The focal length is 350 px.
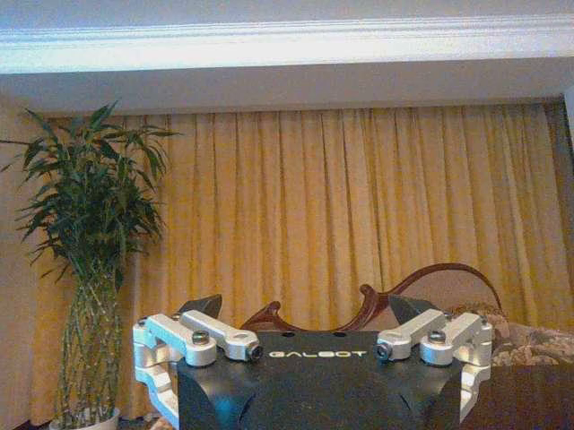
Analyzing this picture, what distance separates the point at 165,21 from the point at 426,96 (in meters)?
1.819

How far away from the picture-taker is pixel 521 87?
2449 mm

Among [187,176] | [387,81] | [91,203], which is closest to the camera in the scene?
[91,203]

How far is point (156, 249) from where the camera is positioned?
2.677 m

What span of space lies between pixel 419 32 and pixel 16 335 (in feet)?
10.732

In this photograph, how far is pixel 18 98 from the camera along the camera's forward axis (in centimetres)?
233.3

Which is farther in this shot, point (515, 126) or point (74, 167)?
point (515, 126)

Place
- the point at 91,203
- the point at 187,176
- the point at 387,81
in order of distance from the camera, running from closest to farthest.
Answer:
the point at 91,203 → the point at 387,81 → the point at 187,176

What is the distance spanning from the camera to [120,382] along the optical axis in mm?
2511

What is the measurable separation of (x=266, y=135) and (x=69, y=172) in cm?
142.6

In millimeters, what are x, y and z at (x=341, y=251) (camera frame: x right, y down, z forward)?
(395, 240, 2656)

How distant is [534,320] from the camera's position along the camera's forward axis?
2.566 metres

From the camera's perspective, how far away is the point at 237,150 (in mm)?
2797

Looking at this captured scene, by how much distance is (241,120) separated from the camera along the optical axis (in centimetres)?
283.2

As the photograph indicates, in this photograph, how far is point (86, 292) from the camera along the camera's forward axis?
1.935 metres

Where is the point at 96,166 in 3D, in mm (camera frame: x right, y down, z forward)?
(-1130, -313, 2064)

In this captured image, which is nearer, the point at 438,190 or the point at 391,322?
the point at 391,322

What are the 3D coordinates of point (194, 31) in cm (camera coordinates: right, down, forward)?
(-54.5, -108.4, 202.4)

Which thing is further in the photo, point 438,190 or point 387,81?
point 438,190

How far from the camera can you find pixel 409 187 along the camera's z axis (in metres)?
2.790

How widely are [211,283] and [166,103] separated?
136.0 cm

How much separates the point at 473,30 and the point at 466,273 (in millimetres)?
1445

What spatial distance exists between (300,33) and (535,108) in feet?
7.075
